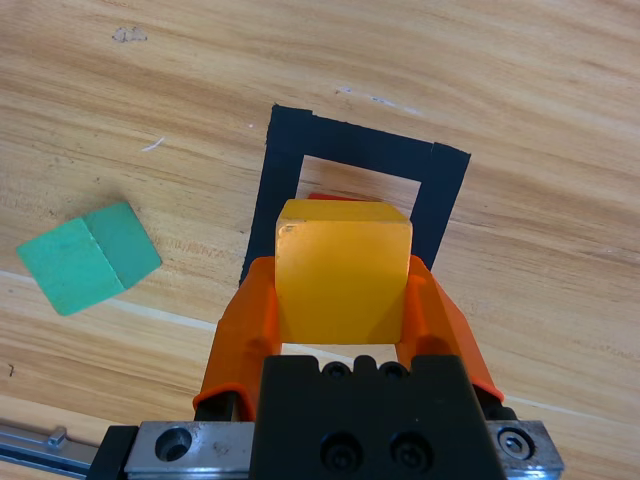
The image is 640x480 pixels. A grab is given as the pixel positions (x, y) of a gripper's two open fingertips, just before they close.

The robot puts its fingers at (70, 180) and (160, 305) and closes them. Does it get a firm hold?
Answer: Yes

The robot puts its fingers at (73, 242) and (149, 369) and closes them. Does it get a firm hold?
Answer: No

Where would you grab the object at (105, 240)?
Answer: [[90, 314], [124, 175]]

